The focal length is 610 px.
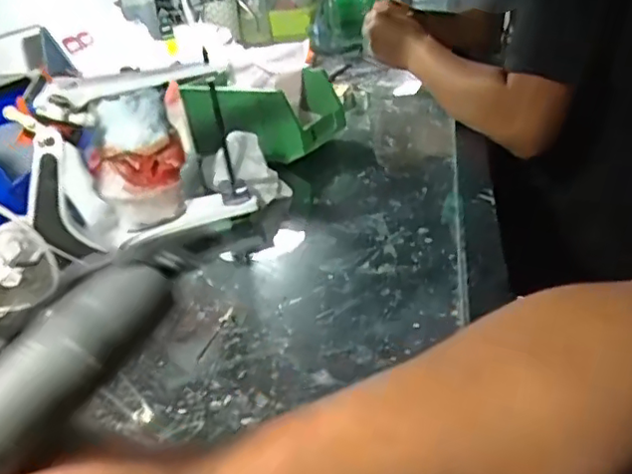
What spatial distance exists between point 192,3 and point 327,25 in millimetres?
395

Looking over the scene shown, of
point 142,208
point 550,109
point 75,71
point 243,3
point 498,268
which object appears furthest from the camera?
point 243,3

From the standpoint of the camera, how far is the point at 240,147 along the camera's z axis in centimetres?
60.7

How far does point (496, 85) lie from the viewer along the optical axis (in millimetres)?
723

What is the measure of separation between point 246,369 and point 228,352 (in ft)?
0.093

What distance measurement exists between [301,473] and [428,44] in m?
0.769

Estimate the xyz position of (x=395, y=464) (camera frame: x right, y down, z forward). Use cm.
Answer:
(3.0, 8.6, 22.9)

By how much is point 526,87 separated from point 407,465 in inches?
22.08

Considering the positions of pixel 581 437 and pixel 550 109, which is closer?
pixel 581 437

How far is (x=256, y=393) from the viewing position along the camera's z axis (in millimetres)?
367

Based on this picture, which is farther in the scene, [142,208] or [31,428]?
[142,208]

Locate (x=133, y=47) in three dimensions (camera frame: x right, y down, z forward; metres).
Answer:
(-0.294, -0.306, 0.999)

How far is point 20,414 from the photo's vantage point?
0.548 ft

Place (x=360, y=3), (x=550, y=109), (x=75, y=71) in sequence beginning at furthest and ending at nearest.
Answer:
(x=360, y=3) > (x=75, y=71) > (x=550, y=109)

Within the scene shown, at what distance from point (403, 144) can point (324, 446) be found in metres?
0.543

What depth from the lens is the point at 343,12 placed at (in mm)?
1753

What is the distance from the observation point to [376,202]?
23.56 inches

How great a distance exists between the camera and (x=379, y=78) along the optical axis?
109.1 centimetres

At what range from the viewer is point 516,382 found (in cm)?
24.7

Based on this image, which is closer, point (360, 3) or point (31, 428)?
point (31, 428)

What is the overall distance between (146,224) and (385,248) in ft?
0.681

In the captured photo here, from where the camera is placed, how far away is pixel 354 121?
2.913 feet

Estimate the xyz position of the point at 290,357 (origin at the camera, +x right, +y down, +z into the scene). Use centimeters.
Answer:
(-1.6, 7.8, 39.3)
